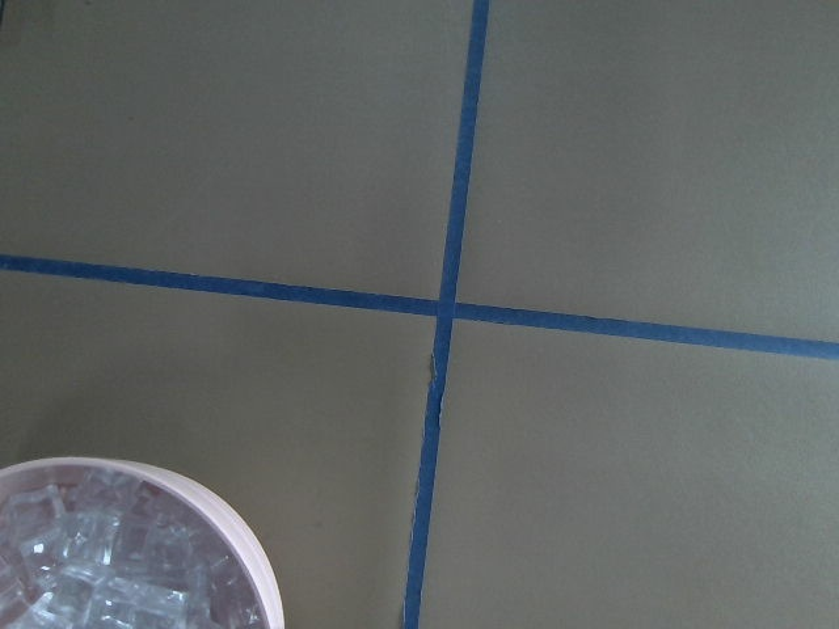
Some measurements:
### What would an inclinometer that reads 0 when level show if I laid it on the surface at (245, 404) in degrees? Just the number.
0

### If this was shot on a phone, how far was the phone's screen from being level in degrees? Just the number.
5

